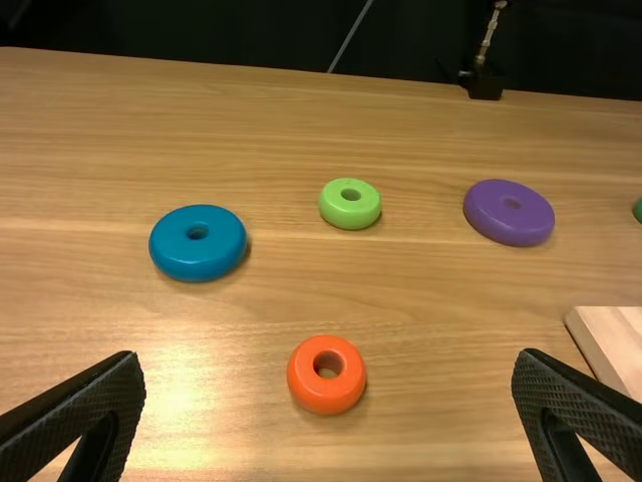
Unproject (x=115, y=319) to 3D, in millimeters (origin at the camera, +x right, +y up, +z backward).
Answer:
(-128, -49, -239)

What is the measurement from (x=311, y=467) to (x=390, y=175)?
0.902 ft

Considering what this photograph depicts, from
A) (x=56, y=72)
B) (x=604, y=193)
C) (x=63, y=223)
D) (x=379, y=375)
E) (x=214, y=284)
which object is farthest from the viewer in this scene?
(x=56, y=72)

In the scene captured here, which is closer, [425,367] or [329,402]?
[329,402]

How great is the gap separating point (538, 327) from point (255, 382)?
193 mm

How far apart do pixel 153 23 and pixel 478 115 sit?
477 millimetres

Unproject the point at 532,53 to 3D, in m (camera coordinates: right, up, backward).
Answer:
(0.364, 0.325, -0.681)

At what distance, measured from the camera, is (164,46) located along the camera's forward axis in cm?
58.1

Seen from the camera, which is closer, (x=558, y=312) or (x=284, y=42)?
(x=558, y=312)

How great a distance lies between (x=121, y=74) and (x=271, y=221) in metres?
0.34

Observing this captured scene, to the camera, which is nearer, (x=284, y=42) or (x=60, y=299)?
(x=60, y=299)

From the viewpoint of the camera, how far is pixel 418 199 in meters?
0.36

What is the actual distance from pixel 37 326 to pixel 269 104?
34.3 cm

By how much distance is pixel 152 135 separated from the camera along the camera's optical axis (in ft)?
1.31

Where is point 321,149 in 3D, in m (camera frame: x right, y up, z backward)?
(-0.003, 0.094, -0.413)

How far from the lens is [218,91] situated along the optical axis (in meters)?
0.49

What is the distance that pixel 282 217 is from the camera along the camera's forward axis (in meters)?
0.33

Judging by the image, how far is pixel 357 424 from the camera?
0.21m

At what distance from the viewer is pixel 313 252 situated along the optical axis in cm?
30.0

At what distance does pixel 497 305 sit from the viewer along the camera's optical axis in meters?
0.28

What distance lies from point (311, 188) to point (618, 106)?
55.0 cm

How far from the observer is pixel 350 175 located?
38.3 cm

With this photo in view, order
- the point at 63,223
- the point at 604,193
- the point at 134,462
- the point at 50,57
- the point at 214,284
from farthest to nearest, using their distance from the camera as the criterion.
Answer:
1. the point at 50,57
2. the point at 604,193
3. the point at 63,223
4. the point at 214,284
5. the point at 134,462
